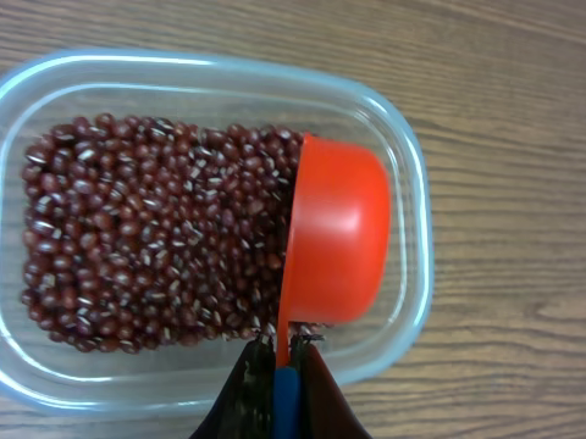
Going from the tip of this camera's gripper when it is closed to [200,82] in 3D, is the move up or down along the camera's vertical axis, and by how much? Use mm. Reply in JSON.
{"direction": "up", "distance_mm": 83}

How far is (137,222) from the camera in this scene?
155mm

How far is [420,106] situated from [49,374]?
239mm

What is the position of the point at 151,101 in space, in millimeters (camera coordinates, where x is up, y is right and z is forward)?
(44, -53, 148)

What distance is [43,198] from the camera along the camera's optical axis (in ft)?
0.447

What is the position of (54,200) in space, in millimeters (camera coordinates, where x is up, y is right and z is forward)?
(7, -84, 139)

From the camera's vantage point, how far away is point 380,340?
0.491 feet

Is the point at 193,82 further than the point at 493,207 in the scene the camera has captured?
No

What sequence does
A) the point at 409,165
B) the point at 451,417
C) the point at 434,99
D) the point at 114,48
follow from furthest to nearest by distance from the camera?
the point at 434,99, the point at 451,417, the point at 114,48, the point at 409,165

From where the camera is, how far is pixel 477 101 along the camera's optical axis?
27.0cm

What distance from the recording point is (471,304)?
247 mm

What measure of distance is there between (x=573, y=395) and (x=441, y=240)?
14.2cm

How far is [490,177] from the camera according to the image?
0.265m

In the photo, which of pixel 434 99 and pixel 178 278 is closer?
pixel 178 278

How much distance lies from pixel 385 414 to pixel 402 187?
0.134m

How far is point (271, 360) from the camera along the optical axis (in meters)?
0.081

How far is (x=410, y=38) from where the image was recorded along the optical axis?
259mm

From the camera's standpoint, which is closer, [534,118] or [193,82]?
[193,82]

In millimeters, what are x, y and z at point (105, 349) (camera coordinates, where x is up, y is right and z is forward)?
(-47, -68, 143)

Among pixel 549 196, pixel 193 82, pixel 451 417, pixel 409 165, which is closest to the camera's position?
pixel 193 82

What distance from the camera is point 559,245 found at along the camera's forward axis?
276 millimetres

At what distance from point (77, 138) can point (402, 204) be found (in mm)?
127

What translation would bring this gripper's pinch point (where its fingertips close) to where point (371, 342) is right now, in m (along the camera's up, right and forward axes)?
(-0.012, 0.030, 0.056)

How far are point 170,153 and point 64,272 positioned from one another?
0.197 ft

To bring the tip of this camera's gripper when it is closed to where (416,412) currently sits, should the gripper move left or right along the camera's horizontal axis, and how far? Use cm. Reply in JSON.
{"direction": "right", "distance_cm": 7.1}

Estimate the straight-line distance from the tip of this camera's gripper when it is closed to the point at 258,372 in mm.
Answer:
22

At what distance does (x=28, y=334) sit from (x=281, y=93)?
119 millimetres
